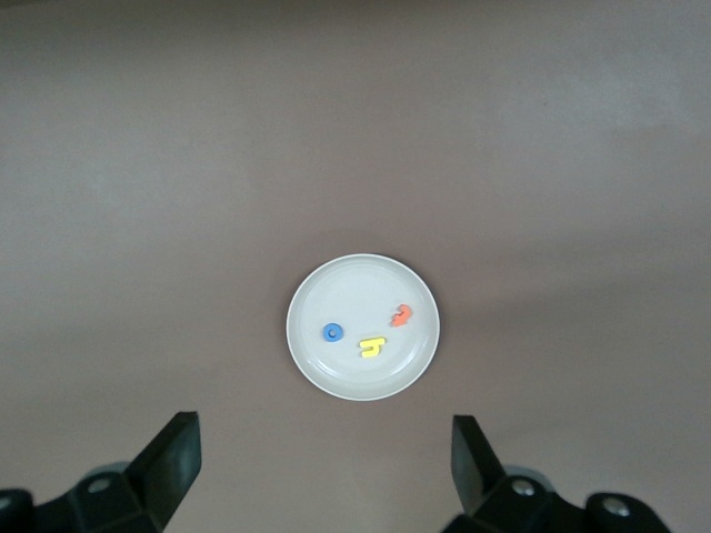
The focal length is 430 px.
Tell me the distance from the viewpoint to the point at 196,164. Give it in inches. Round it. approx. 21 inches
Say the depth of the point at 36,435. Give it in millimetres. approx. 603 millimetres
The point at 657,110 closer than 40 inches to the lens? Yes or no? yes
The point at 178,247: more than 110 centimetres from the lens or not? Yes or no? no
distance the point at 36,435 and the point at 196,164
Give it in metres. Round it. approx. 0.45 metres
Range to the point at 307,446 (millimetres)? approx. 609 millimetres
